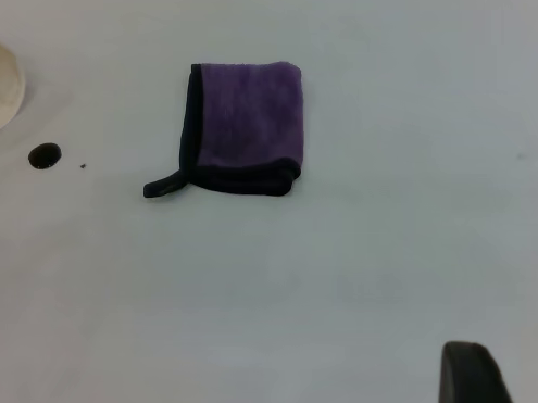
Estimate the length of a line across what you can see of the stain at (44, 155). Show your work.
Actual size ≈ 2.7 cm
Endpoints: (30, 163), (59, 148)
Size in pixels = sqrt((59 - 30)^2 + (163 - 148)^2) = 33 px
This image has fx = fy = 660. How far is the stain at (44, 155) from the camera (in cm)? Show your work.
Distance from the camera = focal length * actual size / size in pixels = 660 * 2.7 / 33 = 54.0 cm
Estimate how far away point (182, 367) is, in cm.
47.7
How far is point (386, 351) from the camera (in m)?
0.482
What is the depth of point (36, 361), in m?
0.481
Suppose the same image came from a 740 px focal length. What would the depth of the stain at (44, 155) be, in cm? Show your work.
Distance from the camera = focal length * actual size / size in pixels = 740 * 2.7 / 33 = 60.5 cm
